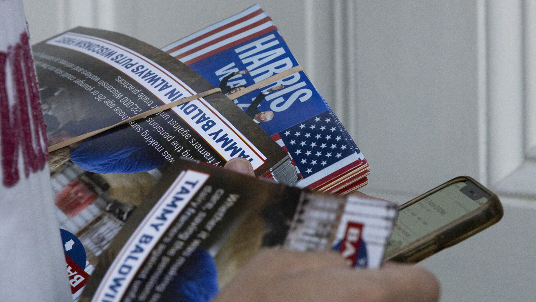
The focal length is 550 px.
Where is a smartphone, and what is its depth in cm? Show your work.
Pixel: (442, 219)
Opposite edges: (383, 254), (493, 193)
Apparent span = √((493 − 383)² + (254 − 193)²) = 126 px
Actual span ≈ 9.2 cm
Depth = focal length × actual span / apparent span = 550 × 9.2 / 126 = 40.2 cm
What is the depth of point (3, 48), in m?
0.34
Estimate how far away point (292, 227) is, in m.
0.33
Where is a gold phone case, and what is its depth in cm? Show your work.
Pixel: (451, 228)
Opposite edges: (383, 260), (497, 198)
Apparent span = √((497 − 383)² + (260 − 198)²) = 130 px
Actual span ≈ 9.2 cm
Depth = focal length × actual span / apparent span = 550 × 9.2 / 130 = 38.9 cm
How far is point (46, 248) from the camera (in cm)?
36.3
